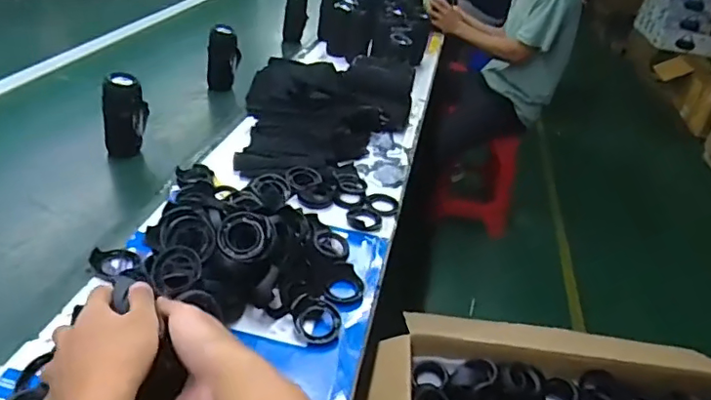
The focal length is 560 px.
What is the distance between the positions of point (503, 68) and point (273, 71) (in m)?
1.199

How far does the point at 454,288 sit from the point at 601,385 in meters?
1.166

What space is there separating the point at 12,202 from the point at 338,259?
0.568 meters

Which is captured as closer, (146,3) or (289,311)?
(289,311)

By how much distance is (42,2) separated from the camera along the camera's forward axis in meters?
1.957

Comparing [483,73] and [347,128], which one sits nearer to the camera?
[347,128]

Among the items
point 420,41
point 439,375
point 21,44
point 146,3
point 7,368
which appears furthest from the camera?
point 146,3

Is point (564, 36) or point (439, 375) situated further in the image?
point (564, 36)

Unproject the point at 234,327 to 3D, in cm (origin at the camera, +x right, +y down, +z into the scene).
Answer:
(-15.6, 16.5, 71.8)

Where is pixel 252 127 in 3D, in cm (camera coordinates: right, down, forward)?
(-21.9, -15.5, 117.7)

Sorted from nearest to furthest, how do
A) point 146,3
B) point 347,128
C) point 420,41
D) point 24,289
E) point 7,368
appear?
point 7,368, point 24,289, point 347,128, point 420,41, point 146,3

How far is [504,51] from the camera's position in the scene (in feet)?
6.828

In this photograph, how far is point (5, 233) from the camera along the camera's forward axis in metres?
0.829

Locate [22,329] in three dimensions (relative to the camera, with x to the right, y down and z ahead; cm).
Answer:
(-40.0, 15.6, 66.3)

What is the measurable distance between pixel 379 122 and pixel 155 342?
34.43 inches

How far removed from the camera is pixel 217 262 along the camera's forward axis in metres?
0.697

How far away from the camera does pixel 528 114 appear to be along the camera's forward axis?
86.79 inches

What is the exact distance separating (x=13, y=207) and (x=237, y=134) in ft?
1.443

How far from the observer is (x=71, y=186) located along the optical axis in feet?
3.319

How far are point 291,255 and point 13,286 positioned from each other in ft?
1.215

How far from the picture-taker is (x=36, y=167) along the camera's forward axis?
1073 mm

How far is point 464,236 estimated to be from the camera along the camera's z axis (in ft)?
6.693

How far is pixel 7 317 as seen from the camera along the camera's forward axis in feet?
2.228
